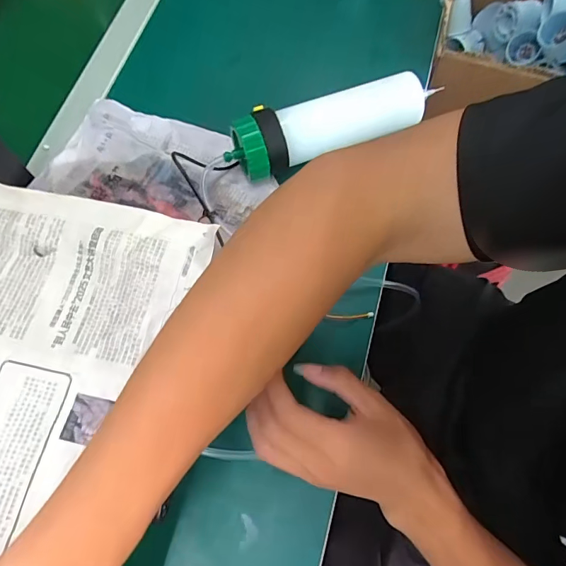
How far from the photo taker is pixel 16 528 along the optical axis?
0.799 ft

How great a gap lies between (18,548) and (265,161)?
0.325 metres

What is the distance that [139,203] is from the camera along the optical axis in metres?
0.417

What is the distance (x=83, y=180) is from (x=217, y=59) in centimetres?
46.3

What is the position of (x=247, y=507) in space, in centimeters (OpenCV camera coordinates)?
(-2.8, 17.8, 32.7)

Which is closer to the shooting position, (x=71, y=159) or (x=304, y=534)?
(x=304, y=534)

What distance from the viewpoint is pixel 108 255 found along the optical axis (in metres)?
0.300

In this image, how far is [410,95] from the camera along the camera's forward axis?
43.1 centimetres

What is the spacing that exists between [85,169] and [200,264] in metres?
0.222

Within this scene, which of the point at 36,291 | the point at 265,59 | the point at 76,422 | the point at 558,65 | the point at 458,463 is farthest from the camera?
the point at 265,59

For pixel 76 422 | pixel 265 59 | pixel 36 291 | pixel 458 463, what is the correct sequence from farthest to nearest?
pixel 265 59, pixel 458 463, pixel 36 291, pixel 76 422

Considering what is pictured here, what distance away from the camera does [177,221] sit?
31.2 centimetres

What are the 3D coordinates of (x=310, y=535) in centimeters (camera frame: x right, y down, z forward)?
(2.2, 19.9, 32.4)

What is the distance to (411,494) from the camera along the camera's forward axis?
11.08 inches

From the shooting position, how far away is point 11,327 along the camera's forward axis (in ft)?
0.938

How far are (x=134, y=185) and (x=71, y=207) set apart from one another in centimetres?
12.0

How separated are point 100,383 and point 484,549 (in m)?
0.287

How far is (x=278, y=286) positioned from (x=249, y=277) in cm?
1.4

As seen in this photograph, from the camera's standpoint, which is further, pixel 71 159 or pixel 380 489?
pixel 71 159

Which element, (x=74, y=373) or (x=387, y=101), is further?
(x=387, y=101)

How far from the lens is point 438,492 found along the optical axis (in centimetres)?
28.7

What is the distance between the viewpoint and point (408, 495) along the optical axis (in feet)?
0.926

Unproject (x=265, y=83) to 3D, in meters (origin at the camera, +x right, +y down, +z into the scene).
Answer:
(-0.036, -0.418, 0.862)
